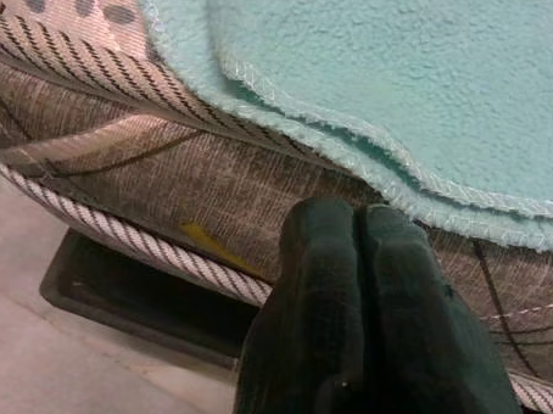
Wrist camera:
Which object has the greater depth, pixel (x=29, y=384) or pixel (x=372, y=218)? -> Pixel (x=29, y=384).
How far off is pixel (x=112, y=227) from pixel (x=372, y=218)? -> They're about 11.3cm apart.
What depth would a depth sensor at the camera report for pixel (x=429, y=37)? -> 12.5cm.
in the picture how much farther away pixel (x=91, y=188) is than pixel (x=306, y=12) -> It's 3.8cm farther away.
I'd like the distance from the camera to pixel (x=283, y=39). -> Its depth is about 12.1cm.
